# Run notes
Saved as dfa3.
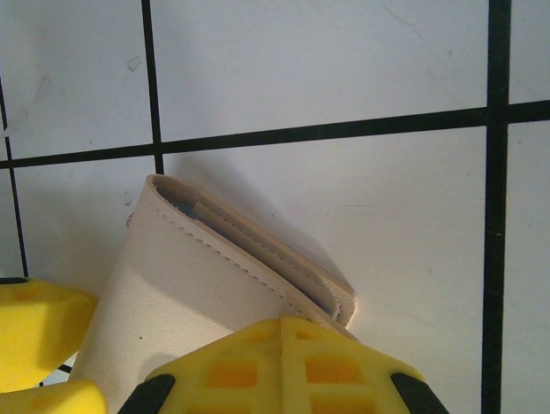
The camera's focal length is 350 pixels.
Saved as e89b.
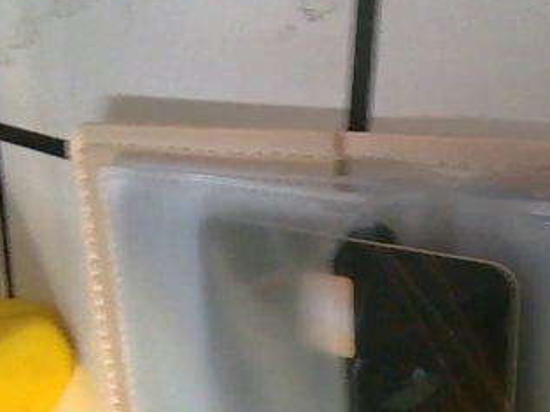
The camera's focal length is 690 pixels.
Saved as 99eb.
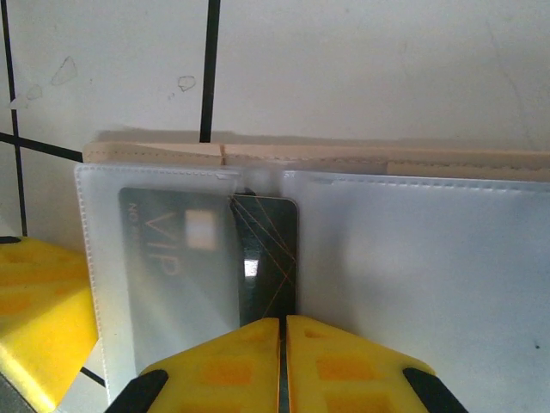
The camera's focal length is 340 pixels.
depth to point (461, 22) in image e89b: 3.3 inches
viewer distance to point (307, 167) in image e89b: 4.0 inches
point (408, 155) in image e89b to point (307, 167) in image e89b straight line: 0.7 inches
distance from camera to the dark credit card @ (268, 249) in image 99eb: 3.5 inches
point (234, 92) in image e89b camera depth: 4.4 inches
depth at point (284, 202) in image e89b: 4.0 inches
